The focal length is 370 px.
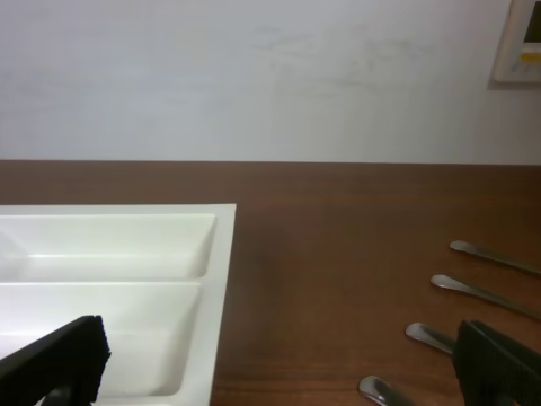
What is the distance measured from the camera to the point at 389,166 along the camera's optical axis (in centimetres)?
60.4

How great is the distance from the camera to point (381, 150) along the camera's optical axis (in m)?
0.620

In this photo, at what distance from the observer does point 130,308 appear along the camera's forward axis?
301mm

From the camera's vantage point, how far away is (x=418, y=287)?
1.155 ft

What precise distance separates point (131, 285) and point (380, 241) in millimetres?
269

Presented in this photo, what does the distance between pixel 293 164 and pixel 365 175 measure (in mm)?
119

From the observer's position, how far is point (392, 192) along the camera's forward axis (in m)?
0.526

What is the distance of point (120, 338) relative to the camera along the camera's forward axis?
29.9cm

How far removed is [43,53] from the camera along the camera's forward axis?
554mm

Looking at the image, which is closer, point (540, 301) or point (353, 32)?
point (540, 301)

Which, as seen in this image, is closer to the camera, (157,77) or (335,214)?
(335,214)

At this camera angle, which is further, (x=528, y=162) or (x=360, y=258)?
(x=528, y=162)

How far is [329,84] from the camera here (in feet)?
1.876

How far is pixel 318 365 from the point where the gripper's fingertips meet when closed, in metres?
0.206

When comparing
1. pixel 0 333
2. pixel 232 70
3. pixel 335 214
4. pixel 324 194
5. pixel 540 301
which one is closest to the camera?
pixel 0 333

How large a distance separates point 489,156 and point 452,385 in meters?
0.486

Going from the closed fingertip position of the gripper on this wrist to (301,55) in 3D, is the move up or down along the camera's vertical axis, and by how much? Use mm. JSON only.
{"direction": "up", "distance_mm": 258}

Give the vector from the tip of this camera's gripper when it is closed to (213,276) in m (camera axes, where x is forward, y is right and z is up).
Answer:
(0.199, -0.047, -0.025)

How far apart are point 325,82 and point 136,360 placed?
46.3 centimetres

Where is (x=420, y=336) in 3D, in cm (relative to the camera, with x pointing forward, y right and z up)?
(30.0, 12.5, -11.1)

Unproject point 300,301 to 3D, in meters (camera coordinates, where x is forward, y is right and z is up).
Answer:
(0.336, 0.028, -0.090)

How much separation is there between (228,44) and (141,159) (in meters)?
0.241

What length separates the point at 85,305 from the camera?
0.992 ft

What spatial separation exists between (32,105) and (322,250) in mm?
521

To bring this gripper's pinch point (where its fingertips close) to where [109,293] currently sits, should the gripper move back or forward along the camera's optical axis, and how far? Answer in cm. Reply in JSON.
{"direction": "forward", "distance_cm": 20.4}

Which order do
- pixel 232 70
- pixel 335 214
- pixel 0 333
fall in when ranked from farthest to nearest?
pixel 232 70
pixel 335 214
pixel 0 333

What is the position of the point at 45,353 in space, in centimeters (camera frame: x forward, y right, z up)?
(7.3, -4.5, -3.0)
